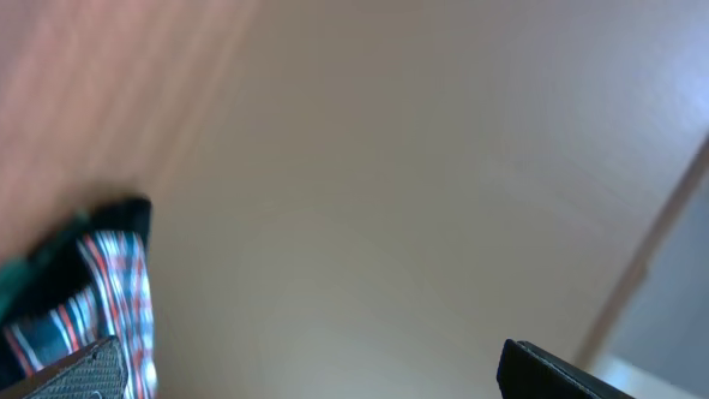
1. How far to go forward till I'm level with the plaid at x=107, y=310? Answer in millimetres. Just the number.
172
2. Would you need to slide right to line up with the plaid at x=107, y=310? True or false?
False.
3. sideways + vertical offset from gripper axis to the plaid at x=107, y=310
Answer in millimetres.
169 left and 123 down
